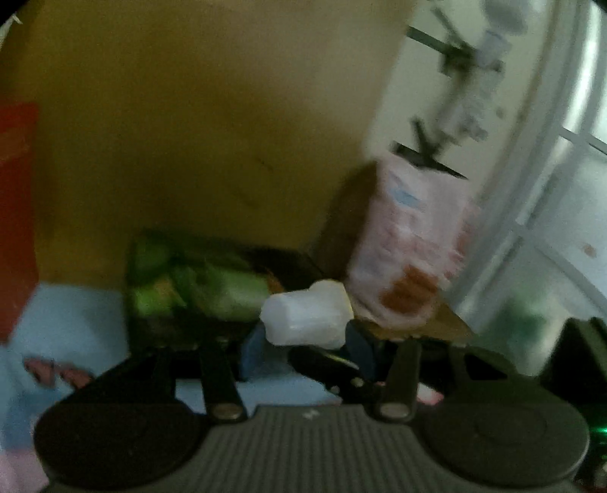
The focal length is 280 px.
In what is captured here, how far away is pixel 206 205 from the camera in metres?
0.288

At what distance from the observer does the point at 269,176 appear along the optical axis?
29.8cm

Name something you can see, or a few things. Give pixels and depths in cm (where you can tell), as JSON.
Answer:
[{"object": "dark box", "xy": [197, 288], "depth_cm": 21.0}, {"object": "big pink snack bag", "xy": [410, 258], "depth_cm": 36.5}, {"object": "small translucent white jelly cup", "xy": [307, 316], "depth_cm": 14.6}, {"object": "cartoon-print tablecloth", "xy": [68, 314]}]

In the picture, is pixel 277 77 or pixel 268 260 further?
pixel 268 260

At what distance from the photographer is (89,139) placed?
18.5cm

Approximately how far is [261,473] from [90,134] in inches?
11.40

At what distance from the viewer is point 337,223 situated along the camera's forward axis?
1.277 feet

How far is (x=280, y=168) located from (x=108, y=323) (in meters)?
0.246

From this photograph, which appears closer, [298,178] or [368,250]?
[298,178]

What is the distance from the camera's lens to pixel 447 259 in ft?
1.291

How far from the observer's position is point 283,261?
1.036 feet

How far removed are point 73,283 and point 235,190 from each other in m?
0.220

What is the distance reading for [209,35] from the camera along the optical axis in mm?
181

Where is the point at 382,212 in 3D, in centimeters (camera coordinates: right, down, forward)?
(9.3, -6.1, 35.1)

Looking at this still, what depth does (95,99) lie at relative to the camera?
0.167 meters

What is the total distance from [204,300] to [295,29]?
0.868 ft

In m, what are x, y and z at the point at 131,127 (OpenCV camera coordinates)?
(-0.167, -0.123, 0.202)

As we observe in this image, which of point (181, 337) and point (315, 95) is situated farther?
point (315, 95)
